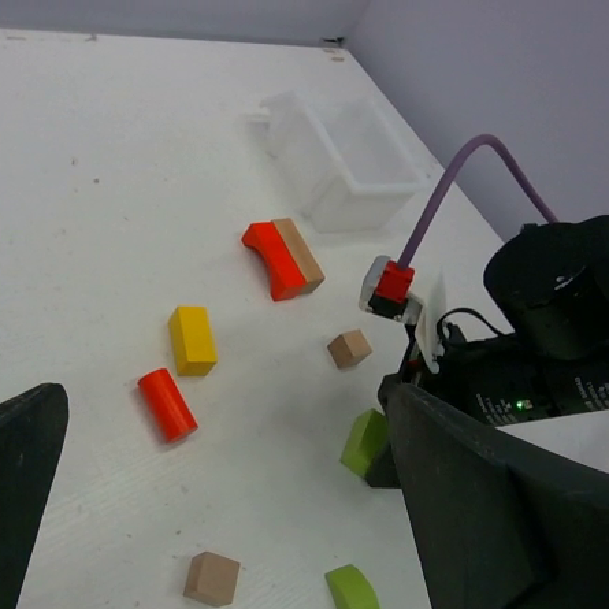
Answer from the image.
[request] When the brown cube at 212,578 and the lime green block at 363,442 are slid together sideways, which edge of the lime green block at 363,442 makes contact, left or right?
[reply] left
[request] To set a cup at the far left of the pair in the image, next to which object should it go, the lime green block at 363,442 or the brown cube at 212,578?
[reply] the brown cube
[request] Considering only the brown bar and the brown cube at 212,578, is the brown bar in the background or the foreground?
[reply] the background
